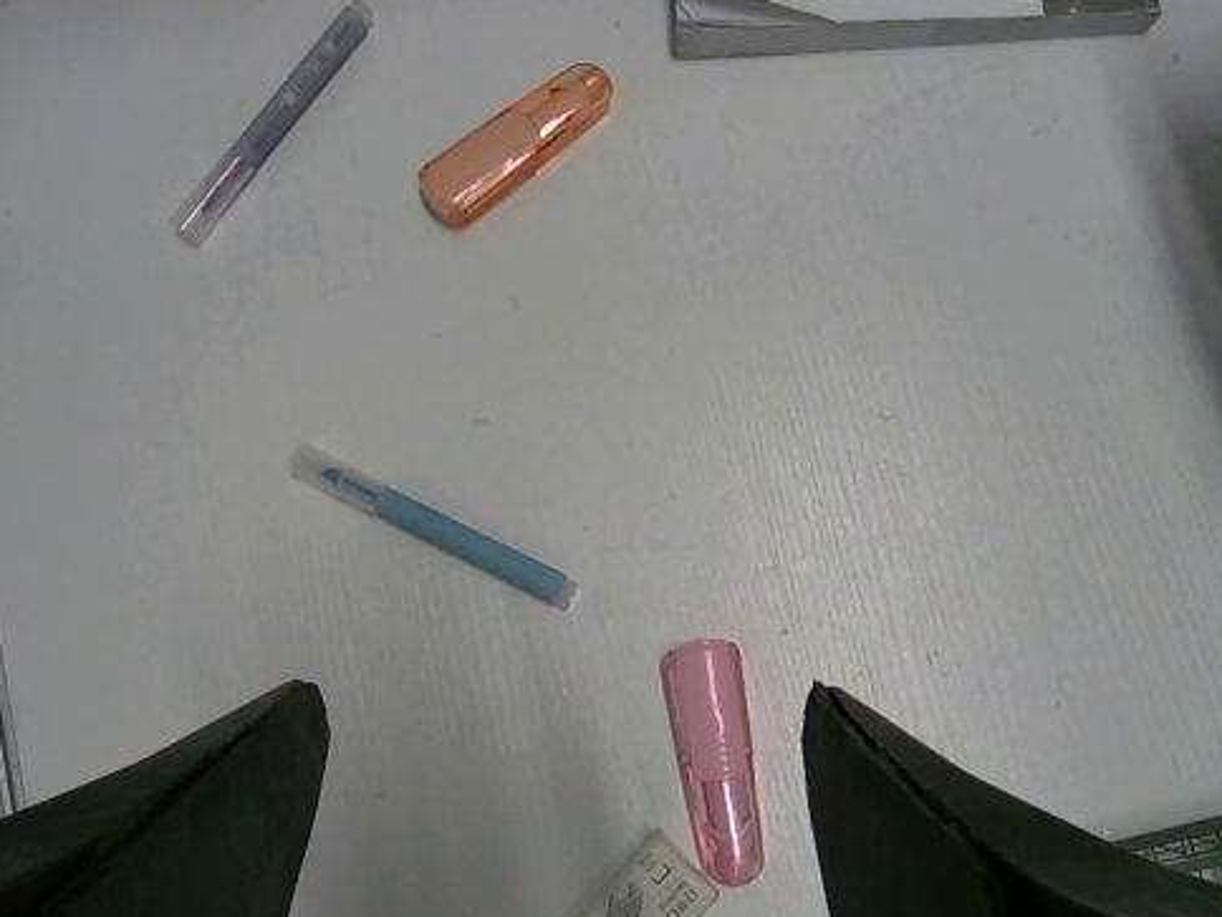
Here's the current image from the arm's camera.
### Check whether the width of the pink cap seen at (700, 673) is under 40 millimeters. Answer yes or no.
Yes.

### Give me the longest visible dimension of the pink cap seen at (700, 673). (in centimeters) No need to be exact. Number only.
8

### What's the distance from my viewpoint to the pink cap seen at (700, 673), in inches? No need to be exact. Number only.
14

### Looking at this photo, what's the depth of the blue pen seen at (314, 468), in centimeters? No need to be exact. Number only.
38

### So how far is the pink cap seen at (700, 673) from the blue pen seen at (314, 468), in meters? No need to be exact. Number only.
0.17

